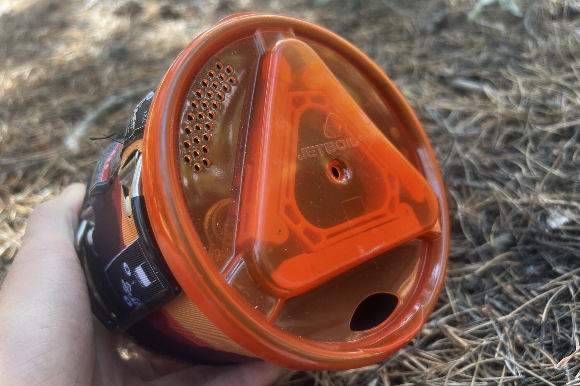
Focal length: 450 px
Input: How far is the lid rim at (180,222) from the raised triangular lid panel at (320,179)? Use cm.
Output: about 4.8 cm
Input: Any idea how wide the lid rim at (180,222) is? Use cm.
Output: about 9.5 cm
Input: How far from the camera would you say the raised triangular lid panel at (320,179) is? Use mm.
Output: about 141 mm
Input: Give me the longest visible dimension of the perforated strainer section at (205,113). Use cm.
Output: about 3.2 cm
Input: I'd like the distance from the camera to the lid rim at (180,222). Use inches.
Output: about 4.5 in
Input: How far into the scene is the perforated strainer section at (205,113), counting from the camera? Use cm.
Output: about 13.3 cm
